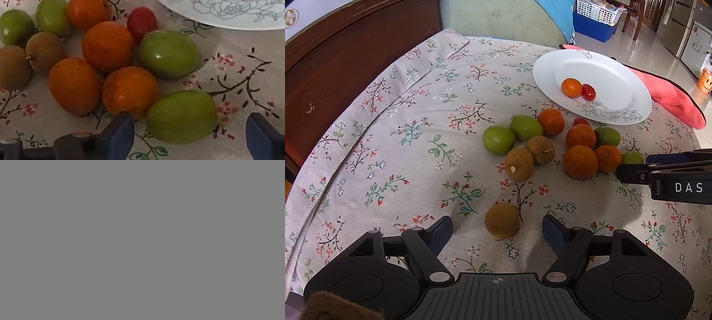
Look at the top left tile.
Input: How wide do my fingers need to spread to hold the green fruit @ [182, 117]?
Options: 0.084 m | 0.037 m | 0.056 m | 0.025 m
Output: 0.037 m
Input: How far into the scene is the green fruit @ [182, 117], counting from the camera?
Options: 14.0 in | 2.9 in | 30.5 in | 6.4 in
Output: 6.4 in
